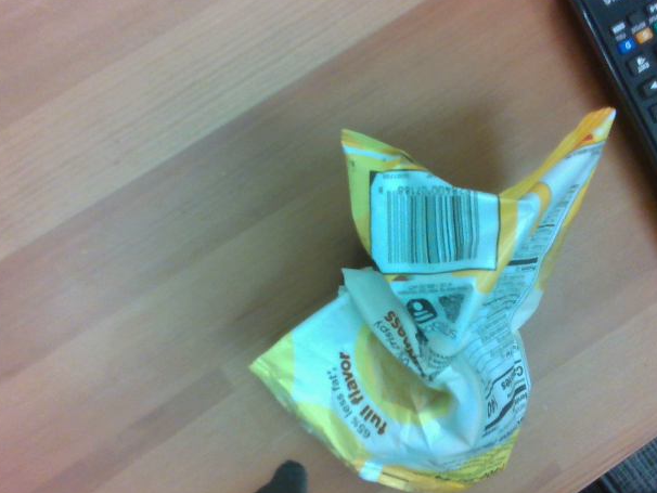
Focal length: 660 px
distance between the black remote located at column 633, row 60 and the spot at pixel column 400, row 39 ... 0.100 metres
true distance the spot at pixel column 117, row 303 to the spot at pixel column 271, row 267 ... 0.068 metres
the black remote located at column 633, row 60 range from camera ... 0.284 metres
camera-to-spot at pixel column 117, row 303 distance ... 0.286 metres
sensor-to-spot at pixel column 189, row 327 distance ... 0.291 metres
